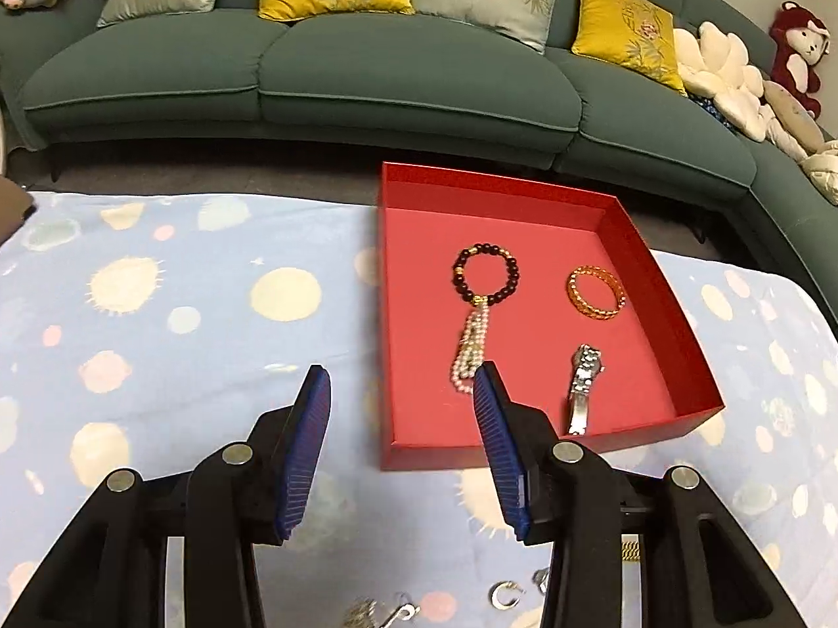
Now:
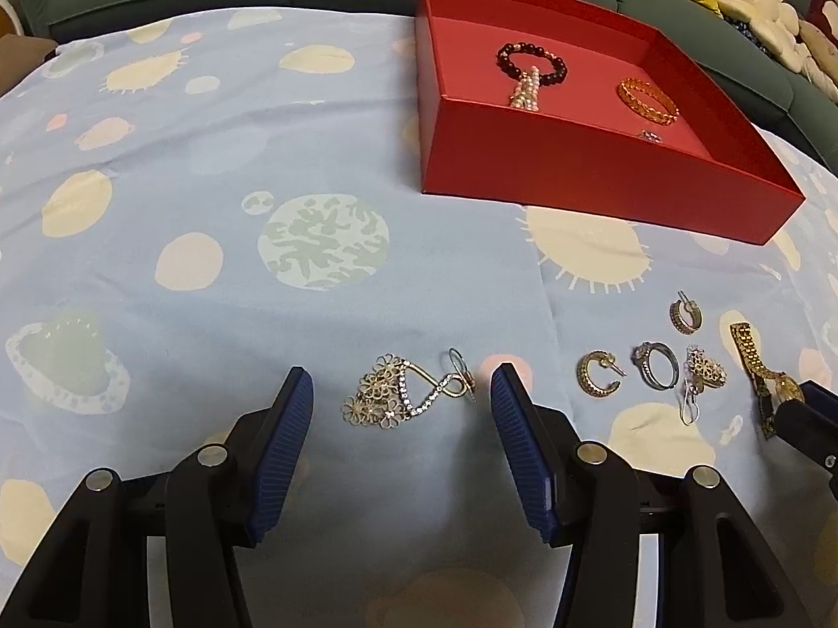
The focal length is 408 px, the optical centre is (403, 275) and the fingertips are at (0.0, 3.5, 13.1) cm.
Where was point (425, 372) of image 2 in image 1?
[385, 606]
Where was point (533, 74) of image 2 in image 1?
[482, 310]
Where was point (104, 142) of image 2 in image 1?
[106, 386]
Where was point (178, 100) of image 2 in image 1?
[164, 339]
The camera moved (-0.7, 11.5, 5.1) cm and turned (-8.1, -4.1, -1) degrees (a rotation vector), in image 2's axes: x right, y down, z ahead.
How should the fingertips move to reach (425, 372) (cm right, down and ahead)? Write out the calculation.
Match in image 1: (385, 606)
Lens distortion: too large to triangulate
Estimated depth ≈ 13.1 cm
Right of the camera = (x - centre x) · depth / focal length = (425 - 403) · 13.1 / 408 = 0.7 cm
Down from the camera = (y - centre y) · depth / focal length = (372 - 275) · 13.1 / 408 = 3.1 cm
From the fingertips = (right, down, depth) - fingertips = (0.7, 3.1, 13.1) - (0.0, 3.5, 13.1) = (0.7, -0.4, 0.0) cm
Would the fingertips close on that exact spot? yes
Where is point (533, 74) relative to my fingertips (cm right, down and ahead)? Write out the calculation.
Match in image 1: (482, 310)
Lens distortion: too large to triangulate
Estimated depth ≈ 22.2 cm
Right of the camera ≈ 8.1 cm
Down from the camera ≈ -12.5 cm
From the fingertips = (right, down, depth) - fingertips = (8.1, -12.5, 22.2) - (0.0, 3.5, 13.1) = (8.1, -16.0, 9.1) cm
Would the fingertips close on that exact spot? no
